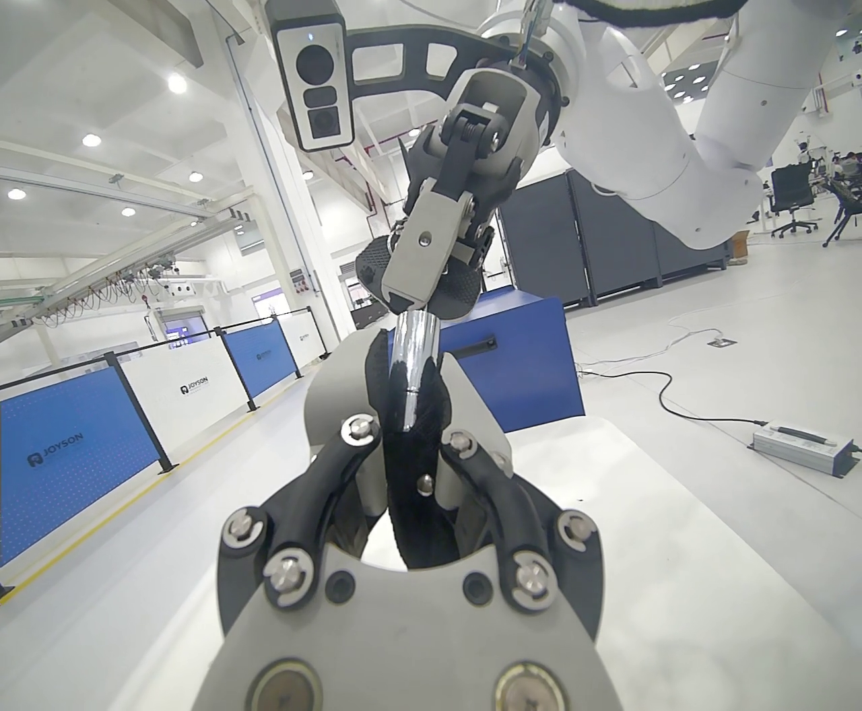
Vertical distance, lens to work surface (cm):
30.4
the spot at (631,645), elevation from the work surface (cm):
0.0
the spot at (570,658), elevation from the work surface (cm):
23.9
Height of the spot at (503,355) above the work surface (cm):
12.5
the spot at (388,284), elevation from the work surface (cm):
30.7
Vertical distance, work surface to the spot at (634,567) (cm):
0.0
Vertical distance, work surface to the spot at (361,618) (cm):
25.3
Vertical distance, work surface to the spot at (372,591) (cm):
25.4
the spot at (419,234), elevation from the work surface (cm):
32.3
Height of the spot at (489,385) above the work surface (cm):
7.3
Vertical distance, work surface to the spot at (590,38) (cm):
42.4
